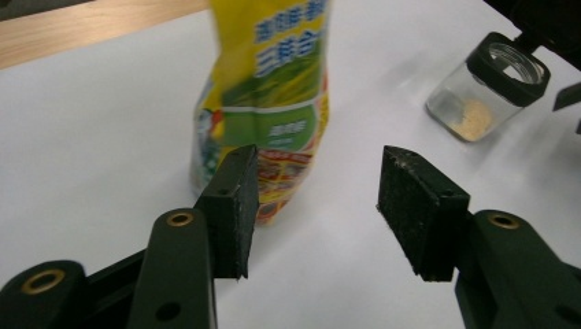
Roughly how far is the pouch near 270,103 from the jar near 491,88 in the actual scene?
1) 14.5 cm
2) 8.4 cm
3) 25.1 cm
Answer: 3
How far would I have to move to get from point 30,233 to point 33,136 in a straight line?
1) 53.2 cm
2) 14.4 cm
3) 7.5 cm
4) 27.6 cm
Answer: 3
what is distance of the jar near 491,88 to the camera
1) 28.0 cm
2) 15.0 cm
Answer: 1
